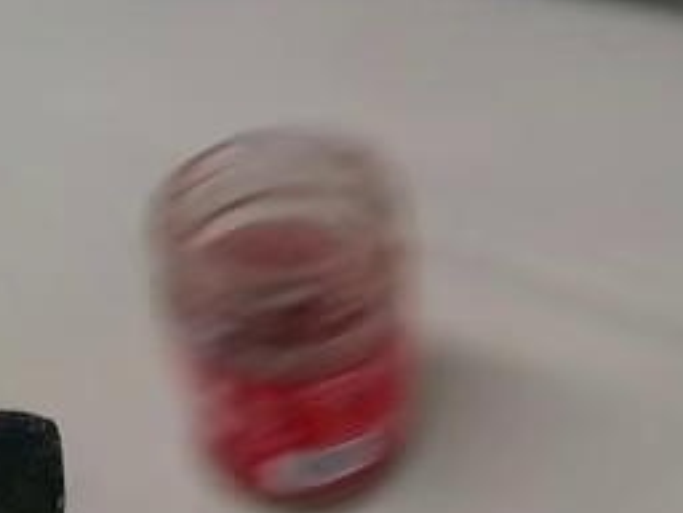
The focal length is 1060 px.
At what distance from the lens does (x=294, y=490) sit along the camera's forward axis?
0.255m

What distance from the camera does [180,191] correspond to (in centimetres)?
23.2

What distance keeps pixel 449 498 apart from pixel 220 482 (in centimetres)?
5.8

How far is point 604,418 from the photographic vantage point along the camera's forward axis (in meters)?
0.276

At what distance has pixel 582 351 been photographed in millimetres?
292

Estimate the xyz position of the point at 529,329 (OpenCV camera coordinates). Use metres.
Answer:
(0.053, 0.021, 0.299)

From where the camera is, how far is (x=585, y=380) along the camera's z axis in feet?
0.934

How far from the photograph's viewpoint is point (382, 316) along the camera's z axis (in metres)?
0.227

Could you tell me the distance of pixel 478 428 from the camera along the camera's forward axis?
0.902ft

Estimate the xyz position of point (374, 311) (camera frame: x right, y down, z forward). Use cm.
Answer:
(0.7, 1.2, 22.5)

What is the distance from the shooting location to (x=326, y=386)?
0.231 metres

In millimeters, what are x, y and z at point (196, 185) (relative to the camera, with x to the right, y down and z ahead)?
(-32, -15, 234)

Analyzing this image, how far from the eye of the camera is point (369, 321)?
225 millimetres
